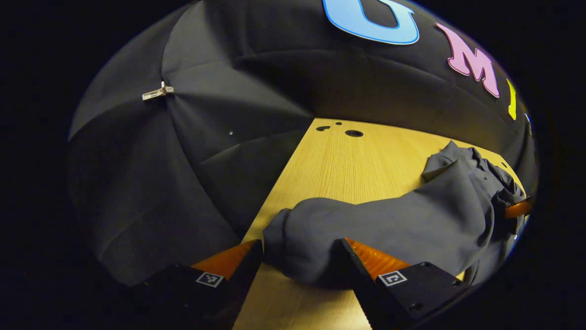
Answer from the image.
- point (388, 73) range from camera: 13.1 inches
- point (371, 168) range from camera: 10.9 inches
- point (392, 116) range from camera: 18.0 inches
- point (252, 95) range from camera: 18.0 inches
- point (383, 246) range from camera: 5.0 inches
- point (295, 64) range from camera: 15.4 inches
